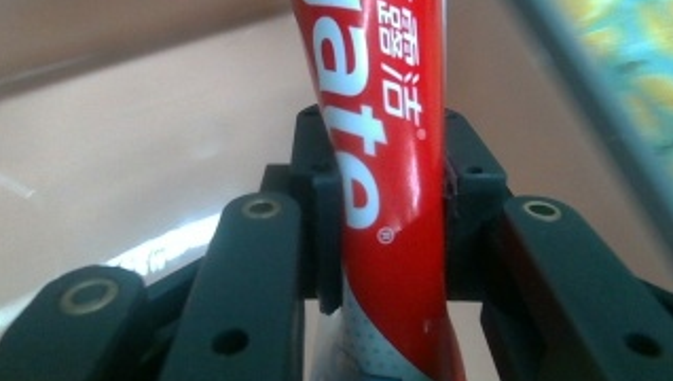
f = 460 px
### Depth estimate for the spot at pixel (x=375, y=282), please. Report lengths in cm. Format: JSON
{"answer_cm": 8.6}

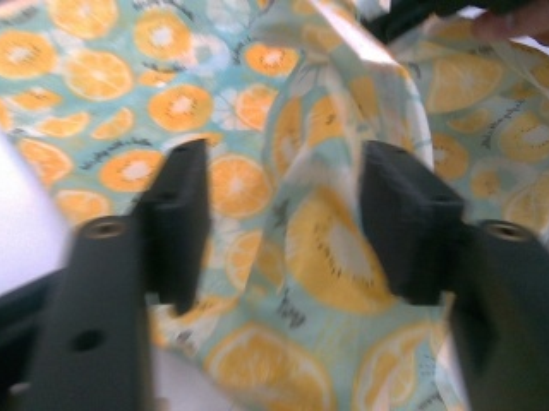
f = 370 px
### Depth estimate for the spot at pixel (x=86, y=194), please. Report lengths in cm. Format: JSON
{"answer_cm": 23.6}

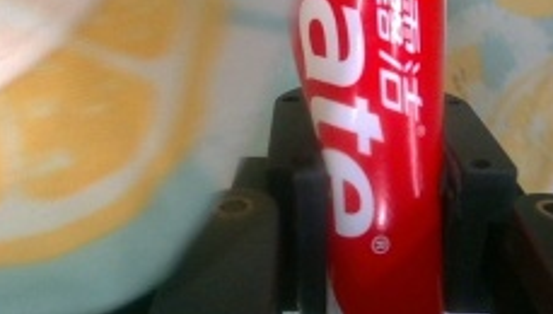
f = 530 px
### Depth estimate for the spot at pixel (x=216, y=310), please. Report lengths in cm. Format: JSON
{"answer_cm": 6.3}

